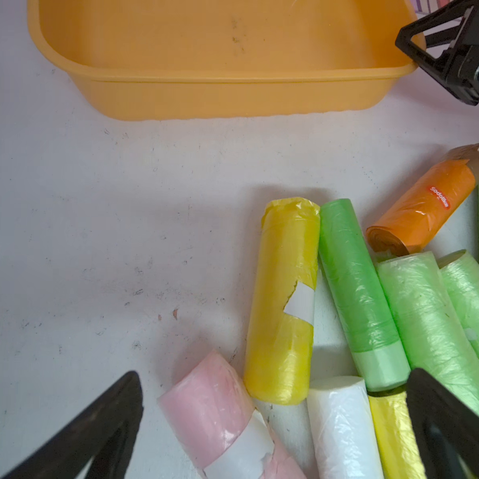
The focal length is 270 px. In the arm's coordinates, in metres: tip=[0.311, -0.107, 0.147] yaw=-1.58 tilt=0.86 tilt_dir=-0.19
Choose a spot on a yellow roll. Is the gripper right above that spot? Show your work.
Yellow roll: at (279, 341)
Going straight down, the gripper lands at: (237, 364)
Error right in the image: about 0.025 m
Error up in the image: about 0.015 m
Image right, in the arm's axes = (cos(yaw), sin(yaw)) = (cos(-1.58), sin(-1.58)) = (-0.009, -1.000)
Image up, in the arm's axes = (-sin(yaw), cos(yaw)) = (1.000, -0.009)
Move = error right * image right + error up * image up = 0.025 * (-0.009, -1.000) + 0.015 * (1.000, -0.009) = (0.015, -0.025) m
New position = tip + move = (0.311, -0.107) + (0.015, -0.025) = (0.326, -0.132) m
Distance to move = sqrt(0.015^2 + (-0.025)^2) = 0.029 m
Lined up (within 0.02 m)? 0.029 >= 0.02, so no
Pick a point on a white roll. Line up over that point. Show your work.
White roll: at (337, 398)
Going straight down, the gripper lands at: (237, 364)
Error right in the image: about 0.068 m
Error up in the image: about -0.019 m
Image right, in the arm's axes = (cos(yaw), sin(yaw)) = (cos(-1.58), sin(-1.58)) = (-0.009, -1.000)
Image up, in the arm's axes = (-sin(yaw), cos(yaw)) = (1.000, -0.009)
Move = error right * image right + error up * image up = 0.068 * (-0.009, -1.000) + (-0.019) * (1.000, -0.009) = (-0.020, -0.068) m
New position = tip + move = (0.311, -0.107) + (-0.020, -0.068) = (0.291, -0.175) m
Distance to move = sqrt((-0.020)^2 + (-0.068)^2) = 0.071 m
Already lined up (within 0.02 m)? 0.071 >= 0.02, so no
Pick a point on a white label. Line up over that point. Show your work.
White label: at (242, 461)
Going straight down, the gripper lands at: (237, 364)
Error right in the image: about 0.001 m
Error up in the image: about -0.048 m
Image right, in the arm's axes = (cos(yaw), sin(yaw)) = (cos(-1.58), sin(-1.58)) = (-0.009, -1.000)
Image up, in the arm's axes = (-sin(yaw), cos(yaw)) = (1.000, -0.009)
Move = error right * image right + error up * image up = 0.001 * (-0.009, -1.000) + (-0.048) * (1.000, -0.009) = (-0.048, -0.001) m
New position = tip + move = (0.311, -0.107) + (-0.048, -0.001) = (0.263, -0.108) m
Distance to move = sqrt((-0.048)^2 + (-0.001)^2) = 0.048 m
Already lined up (within 0.02 m)? 0.048 >= 0.02, so no
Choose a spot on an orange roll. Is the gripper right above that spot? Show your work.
Orange roll: at (406, 226)
Going straight down, the gripper lands at: (237, 364)
Error right in the image: about 0.141 m
Error up in the image: about 0.104 m
Image right, in the arm's axes = (cos(yaw), sin(yaw)) = (cos(-1.58), sin(-1.58)) = (-0.009, -1.000)
Image up, in the arm's axes = (-sin(yaw), cos(yaw)) = (1.000, -0.009)
Move = error right * image right + error up * image up = 0.141 * (-0.009, -1.000) + 0.104 * (1.000, -0.009) = (0.103, -0.142) m
New position = tip + move = (0.311, -0.107) + (0.103, -0.142) = (0.414, -0.249) m
Distance to move = sqrt(0.103^2 + (-0.142)^2) = 0.175 m
Lined up (within 0.02 m)? 0.175 >= 0.02, so no
